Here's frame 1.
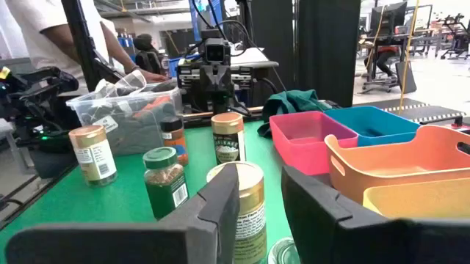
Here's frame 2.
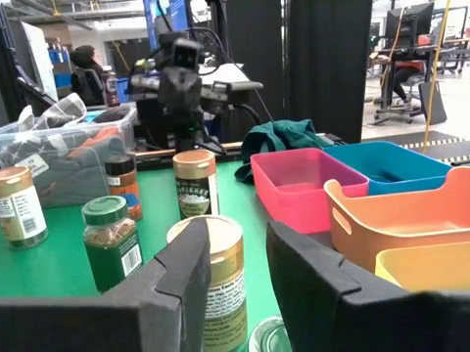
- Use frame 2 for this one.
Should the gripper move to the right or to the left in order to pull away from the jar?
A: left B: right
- B
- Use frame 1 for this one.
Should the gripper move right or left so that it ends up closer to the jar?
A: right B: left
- B
